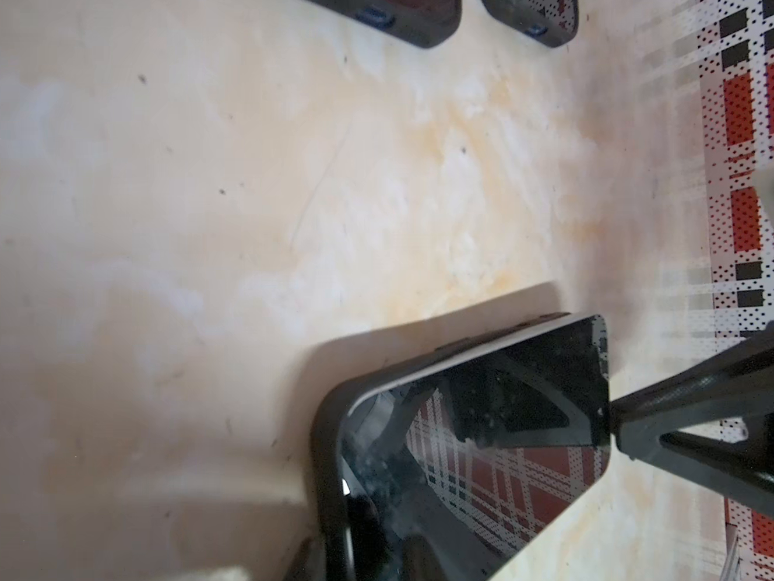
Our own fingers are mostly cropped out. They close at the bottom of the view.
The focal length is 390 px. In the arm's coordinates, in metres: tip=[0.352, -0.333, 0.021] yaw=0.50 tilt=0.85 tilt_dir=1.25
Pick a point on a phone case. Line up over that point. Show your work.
Phone case: at (322, 451)
Spot straight below the gripper: (356, 562)
Gap right in the image ≈ -0.008 m
Gap up in the image ≈ 0.026 m
Image right, in the arm's axes = (cos(yaw), sin(yaw)) = (cos(0.50), sin(0.50)) = (0.878, 0.479)
Image up, in the arm's axes = (-sin(yaw), cos(yaw)) = (-0.479, 0.878)
Move = gap right × image right + gap up × image up = -0.008 × (0.878, 0.479) + 0.026 × (-0.479, 0.878) = (-0.019, 0.019) m
Goal = tip + move = (0.352, -0.333) + (-0.019, 0.019) = (0.333, -0.314) m
Distance to move = √((-0.019)² + 0.019²) = 0.027 m
Lined up before the move (within 0.02 m)? 0.027 ≥ 0.02, so no
